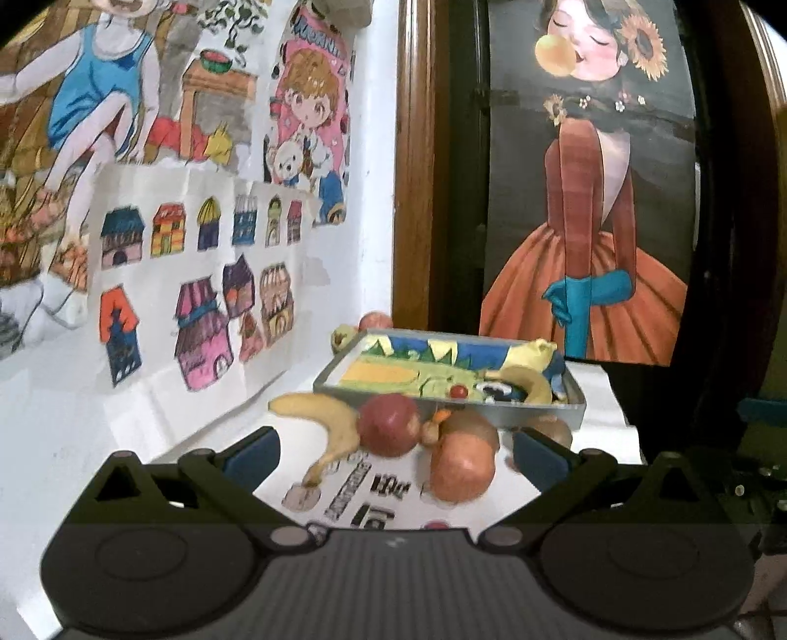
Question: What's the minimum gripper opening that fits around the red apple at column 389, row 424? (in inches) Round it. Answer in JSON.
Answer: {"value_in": 3}

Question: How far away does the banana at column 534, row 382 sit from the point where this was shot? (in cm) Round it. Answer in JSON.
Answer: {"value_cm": 49}

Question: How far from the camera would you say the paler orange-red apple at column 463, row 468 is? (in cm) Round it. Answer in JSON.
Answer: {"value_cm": 30}

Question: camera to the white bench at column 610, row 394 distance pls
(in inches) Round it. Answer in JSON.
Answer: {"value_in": 21}

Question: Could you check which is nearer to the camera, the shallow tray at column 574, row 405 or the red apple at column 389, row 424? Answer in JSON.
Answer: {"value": "red apple"}

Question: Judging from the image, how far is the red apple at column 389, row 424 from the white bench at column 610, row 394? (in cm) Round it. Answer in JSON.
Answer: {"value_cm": 40}

